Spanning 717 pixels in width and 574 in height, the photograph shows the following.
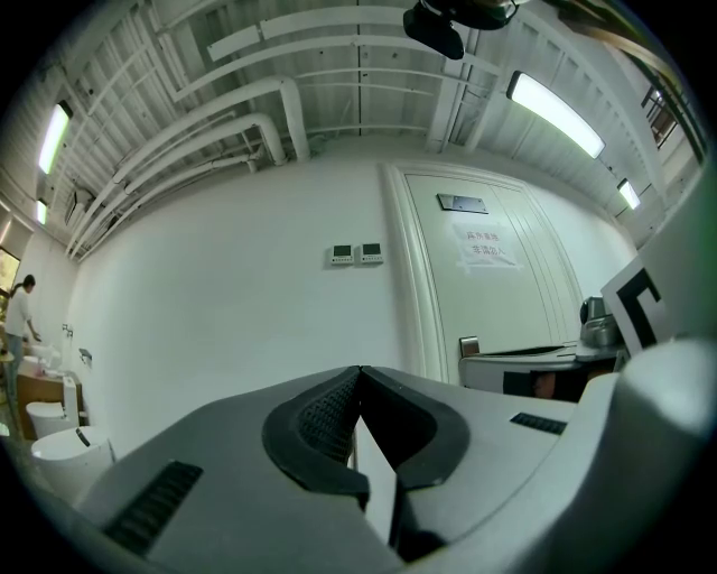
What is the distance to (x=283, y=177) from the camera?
88.3cm

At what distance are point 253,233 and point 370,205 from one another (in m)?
0.578

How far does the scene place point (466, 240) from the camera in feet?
2.308

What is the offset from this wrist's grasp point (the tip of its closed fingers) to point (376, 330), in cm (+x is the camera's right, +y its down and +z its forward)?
(5.4, 9.7, 44.6)

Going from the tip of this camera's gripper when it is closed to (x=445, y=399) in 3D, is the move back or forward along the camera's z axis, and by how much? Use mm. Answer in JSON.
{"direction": "back", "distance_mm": 49}

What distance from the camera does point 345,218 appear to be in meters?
0.741

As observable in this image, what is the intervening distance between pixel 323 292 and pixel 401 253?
0.339m

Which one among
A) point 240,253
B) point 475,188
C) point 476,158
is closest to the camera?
point 240,253

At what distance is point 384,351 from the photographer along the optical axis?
52.9 centimetres

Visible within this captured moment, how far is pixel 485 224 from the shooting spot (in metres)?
0.748

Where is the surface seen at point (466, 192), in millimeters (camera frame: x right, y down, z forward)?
(651, -564, 843)

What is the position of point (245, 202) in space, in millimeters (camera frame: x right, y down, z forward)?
(-646, -479, 809)

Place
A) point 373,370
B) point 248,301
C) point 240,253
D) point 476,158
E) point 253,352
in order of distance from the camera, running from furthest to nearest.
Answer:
point 476,158
point 240,253
point 248,301
point 253,352
point 373,370

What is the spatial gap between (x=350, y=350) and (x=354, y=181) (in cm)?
85.2

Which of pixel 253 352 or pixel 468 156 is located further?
pixel 468 156

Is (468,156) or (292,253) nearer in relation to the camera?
(292,253)

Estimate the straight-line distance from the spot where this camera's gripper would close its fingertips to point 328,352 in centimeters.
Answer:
46.3

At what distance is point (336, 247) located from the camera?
66.5 centimetres

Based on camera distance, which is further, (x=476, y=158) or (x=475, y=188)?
(x=476, y=158)

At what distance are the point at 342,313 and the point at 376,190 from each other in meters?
0.663

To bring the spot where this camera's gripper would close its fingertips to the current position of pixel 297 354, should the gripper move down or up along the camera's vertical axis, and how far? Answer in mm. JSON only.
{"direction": "down", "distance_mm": 179}

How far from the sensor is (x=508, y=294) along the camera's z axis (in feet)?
1.988

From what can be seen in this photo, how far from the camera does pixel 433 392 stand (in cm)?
6.8

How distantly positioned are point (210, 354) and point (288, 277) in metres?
0.451

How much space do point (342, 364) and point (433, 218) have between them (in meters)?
0.753

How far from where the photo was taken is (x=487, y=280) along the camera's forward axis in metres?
0.628

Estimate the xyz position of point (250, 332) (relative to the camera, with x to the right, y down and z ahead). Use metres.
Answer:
(-0.398, 0.173, 0.550)
